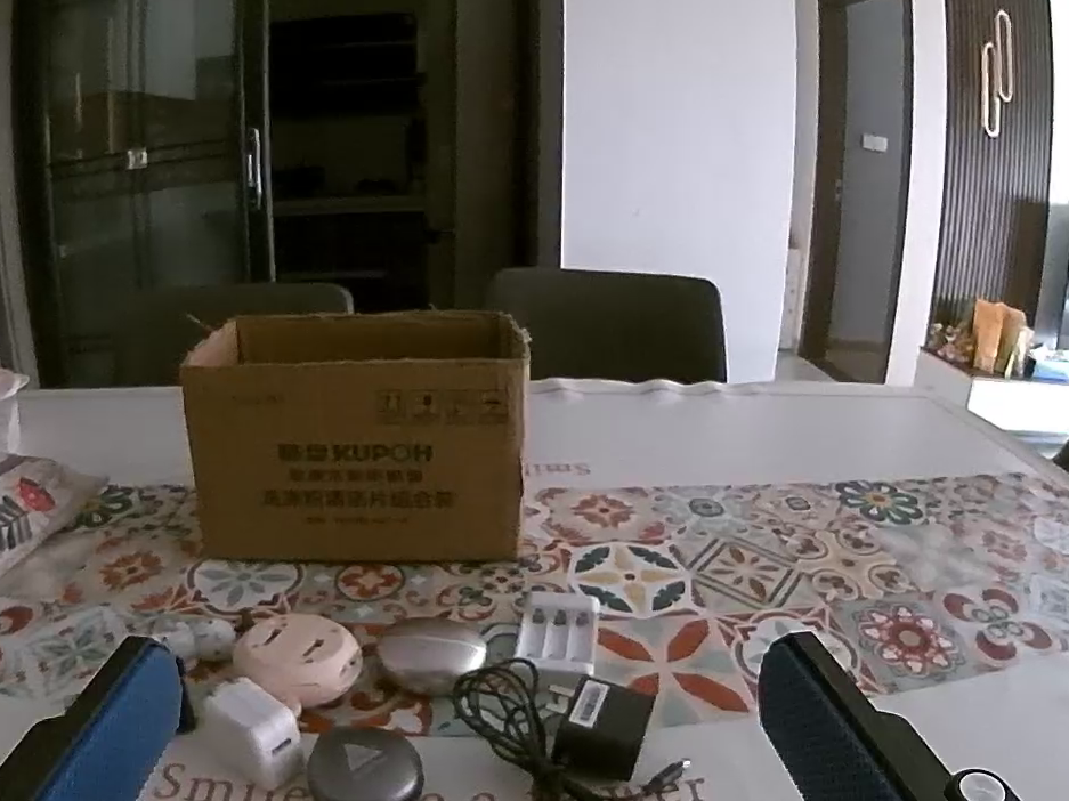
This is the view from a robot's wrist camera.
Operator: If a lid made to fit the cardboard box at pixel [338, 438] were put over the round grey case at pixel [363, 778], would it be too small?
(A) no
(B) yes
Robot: (A) no
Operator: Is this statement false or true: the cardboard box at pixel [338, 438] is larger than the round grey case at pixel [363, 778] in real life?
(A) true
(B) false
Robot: (A) true
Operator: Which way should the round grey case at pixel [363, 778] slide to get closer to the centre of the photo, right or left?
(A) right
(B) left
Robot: (A) right
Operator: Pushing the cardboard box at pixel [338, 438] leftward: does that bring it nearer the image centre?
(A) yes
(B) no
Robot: (B) no
